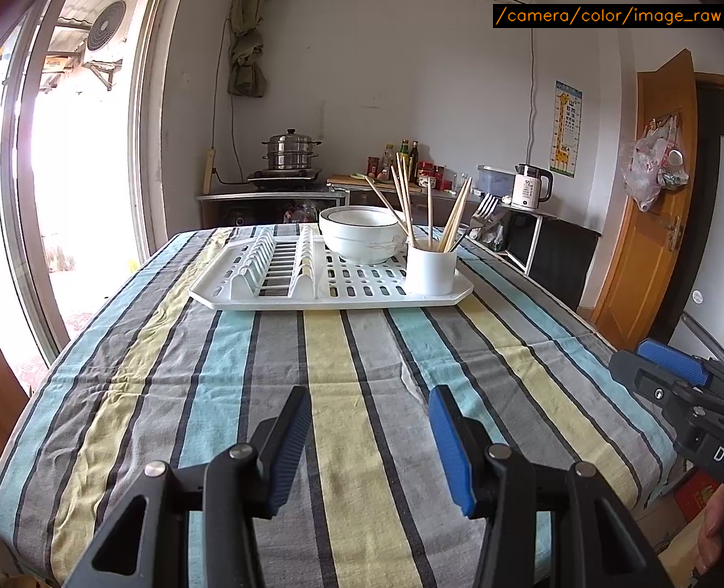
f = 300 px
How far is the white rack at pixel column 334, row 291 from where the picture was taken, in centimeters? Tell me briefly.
Roughly 40.3 centimeters from the viewpoint.

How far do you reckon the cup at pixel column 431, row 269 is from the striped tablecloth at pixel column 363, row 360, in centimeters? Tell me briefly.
Straight line: 16.1 centimeters.

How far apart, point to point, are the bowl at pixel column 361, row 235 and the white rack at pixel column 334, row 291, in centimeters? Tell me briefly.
9.6 centimeters

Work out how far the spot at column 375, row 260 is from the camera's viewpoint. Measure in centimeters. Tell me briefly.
48.0 centimeters from the camera.

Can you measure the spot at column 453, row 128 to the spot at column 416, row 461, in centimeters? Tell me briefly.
About 185.3 centimeters, straight-line.

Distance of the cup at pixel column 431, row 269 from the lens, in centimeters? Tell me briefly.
I'd say 38.1 centimeters.

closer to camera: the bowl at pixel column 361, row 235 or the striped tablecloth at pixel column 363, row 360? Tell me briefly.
The striped tablecloth is the nearer one.

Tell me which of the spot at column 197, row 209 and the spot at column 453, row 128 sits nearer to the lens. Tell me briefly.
The spot at column 197, row 209, I think.

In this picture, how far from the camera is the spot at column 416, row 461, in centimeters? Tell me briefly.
18.5 centimeters.

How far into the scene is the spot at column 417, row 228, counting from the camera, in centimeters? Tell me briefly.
75.1 centimeters.

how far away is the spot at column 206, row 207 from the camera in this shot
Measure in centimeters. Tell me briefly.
Approximately 137.0 centimeters.

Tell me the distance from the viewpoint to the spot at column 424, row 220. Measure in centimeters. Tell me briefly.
Roughly 169.0 centimeters.

